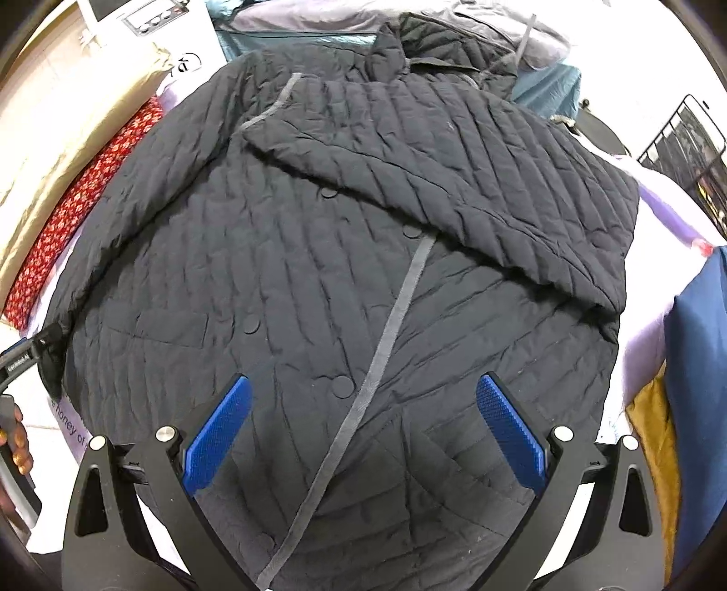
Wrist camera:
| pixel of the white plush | White plush not visible |
